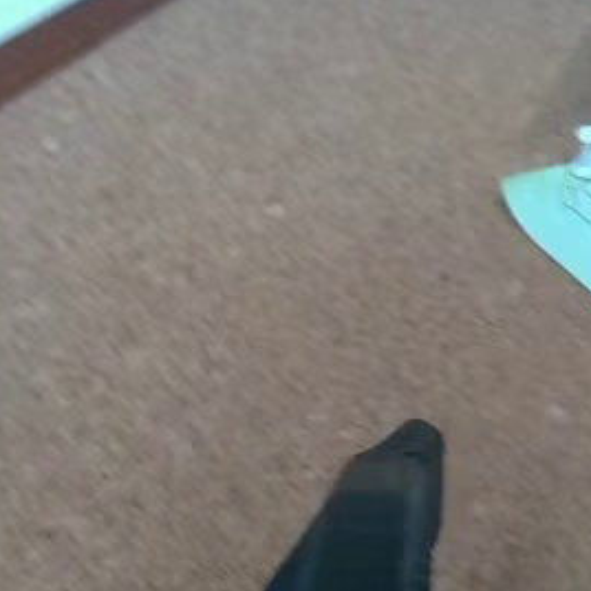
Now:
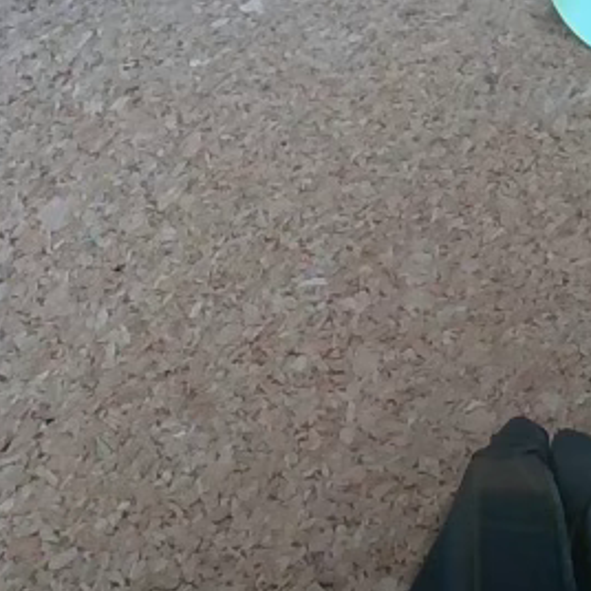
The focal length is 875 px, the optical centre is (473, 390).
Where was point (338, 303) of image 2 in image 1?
[336, 434]
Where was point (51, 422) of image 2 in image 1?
[139, 507]
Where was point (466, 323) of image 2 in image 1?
hidden
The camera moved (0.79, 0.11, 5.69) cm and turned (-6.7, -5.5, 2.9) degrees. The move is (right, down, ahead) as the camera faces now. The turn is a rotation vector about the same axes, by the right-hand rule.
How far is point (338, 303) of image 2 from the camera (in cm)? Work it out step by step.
Same point in image 1: (336, 434)
Lens distortion: small
With the camera's turn undone = (336, 434) rotated by (6.7, 5.5, -2.9) degrees = (421, 336)
Disparity in x = 421 − 338 = 83 px
Pixels from centre = 421 − 473 = -52 px
Depth = (focal length × move right − pixels from centre × move ahead) / disparity = (875 × 0.79 − (-52) × 5.69) / 83 = (691.25 − (-295.88)) / 83 = 987.13 / 83 = 11.9 cm
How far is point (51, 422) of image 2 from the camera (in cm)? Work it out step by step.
Same point in image 1: (139, 507)
Lens distortion: small
With the camera's turn undone = (139, 507) rotated by (6.7, 5.5, -2.9) degrees = (238, 416)
Disparity in x = 238 − 51 = 187 px
Pixels from centre = 238 − 473 = -235 px
Depth = (focal length × move right − pixels from centre × move ahead) / disparity = (875 × 0.79 − (-235) × 5.69) / 187 = (691.25 − (-1337.15)) / 187 = 2028.4 / 187 = 10.8 cm
